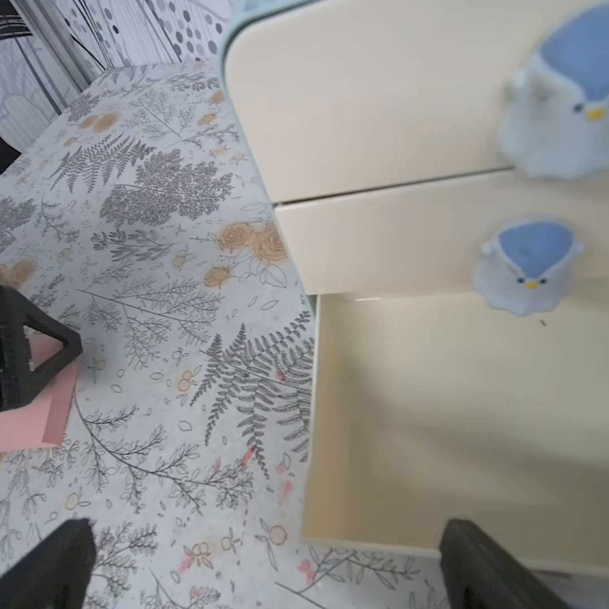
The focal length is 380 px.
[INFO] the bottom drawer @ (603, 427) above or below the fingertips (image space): Above
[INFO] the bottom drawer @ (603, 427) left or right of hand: Right
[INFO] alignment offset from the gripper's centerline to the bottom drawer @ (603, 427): Right by 14.6 cm; down by 2.3 cm
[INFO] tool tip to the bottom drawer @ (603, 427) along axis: 6.8 cm
